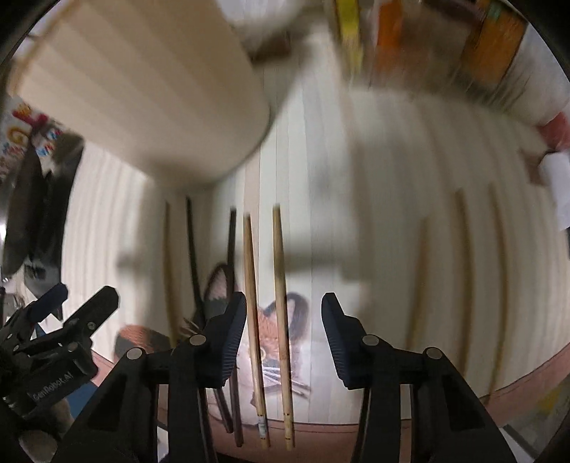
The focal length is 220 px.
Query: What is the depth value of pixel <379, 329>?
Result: Around 14.0 centimeters.
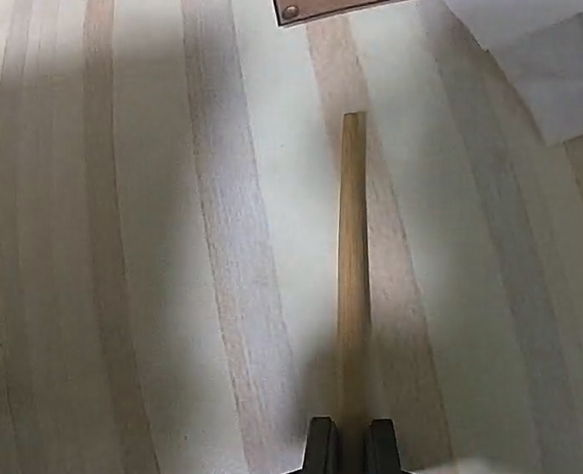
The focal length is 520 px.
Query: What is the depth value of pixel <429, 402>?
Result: Around 11.8 centimeters.
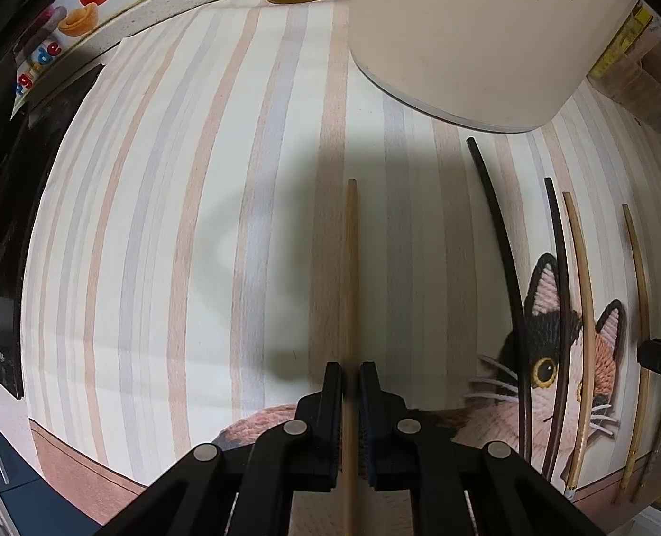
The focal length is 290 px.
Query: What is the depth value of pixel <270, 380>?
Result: Around 13.0 centimeters.
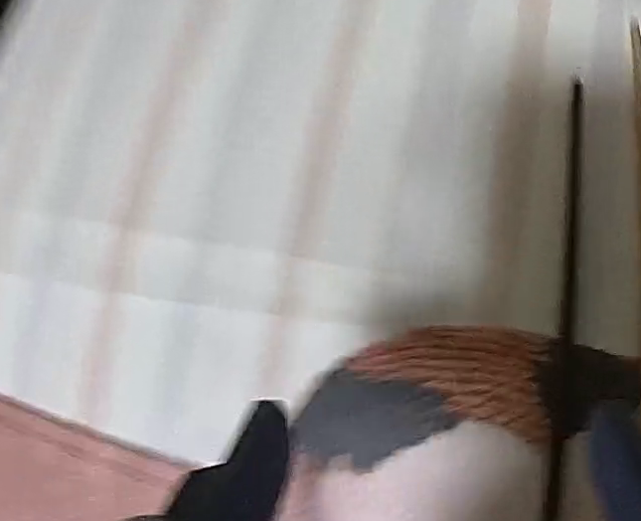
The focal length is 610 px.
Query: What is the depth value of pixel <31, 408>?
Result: Around 19.0 centimeters.
